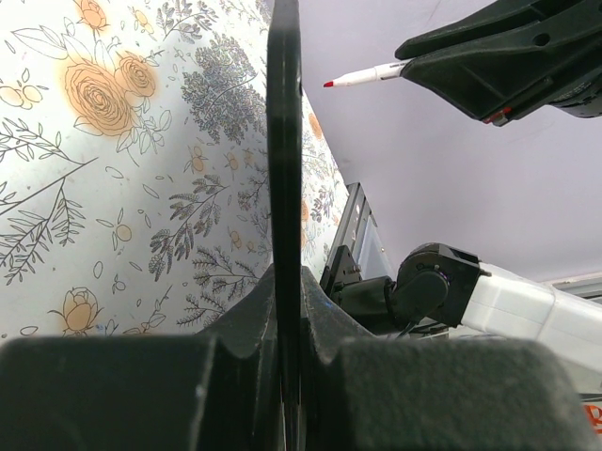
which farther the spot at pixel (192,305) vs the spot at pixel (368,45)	the spot at pixel (368,45)
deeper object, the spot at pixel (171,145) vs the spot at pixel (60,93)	the spot at pixel (171,145)
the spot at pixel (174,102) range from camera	0.259 m
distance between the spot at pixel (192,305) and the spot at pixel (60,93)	0.133 m
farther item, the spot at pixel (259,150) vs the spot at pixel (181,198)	the spot at pixel (259,150)
